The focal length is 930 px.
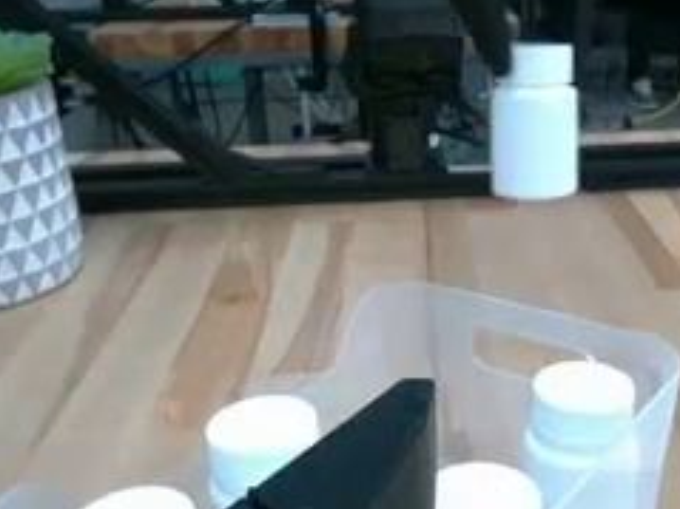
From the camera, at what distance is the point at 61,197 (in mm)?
632

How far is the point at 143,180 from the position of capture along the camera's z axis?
790 millimetres

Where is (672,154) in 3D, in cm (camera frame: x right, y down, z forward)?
(29.4, -8.9, 78.2)

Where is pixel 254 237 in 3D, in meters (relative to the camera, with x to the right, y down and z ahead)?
(-0.059, -0.012, 0.701)

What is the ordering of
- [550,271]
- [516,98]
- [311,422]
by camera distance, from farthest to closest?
1. [550,271]
2. [516,98]
3. [311,422]

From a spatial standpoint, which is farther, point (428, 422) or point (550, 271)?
point (550, 271)

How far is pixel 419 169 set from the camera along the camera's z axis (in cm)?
76.2

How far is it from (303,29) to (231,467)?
4.720ft

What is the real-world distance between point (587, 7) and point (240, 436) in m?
0.254

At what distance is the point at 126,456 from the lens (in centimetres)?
43.9

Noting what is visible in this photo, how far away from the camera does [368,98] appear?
746 millimetres

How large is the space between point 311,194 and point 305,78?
0.973 meters

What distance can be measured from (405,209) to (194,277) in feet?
0.595

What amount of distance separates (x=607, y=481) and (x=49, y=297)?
44.1 cm

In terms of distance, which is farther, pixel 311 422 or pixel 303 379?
pixel 303 379

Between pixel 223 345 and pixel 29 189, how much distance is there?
0.166 meters

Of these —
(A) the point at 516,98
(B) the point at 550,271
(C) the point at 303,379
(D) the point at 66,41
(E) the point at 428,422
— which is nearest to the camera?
(E) the point at 428,422

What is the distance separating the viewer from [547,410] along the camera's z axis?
11.99 inches

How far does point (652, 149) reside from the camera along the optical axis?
794 mm

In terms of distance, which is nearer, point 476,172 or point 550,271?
point 550,271

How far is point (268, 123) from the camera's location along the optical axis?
5.691ft

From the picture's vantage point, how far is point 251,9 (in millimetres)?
1781

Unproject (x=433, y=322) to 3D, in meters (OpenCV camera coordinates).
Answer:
(0.040, 0.028, 0.383)
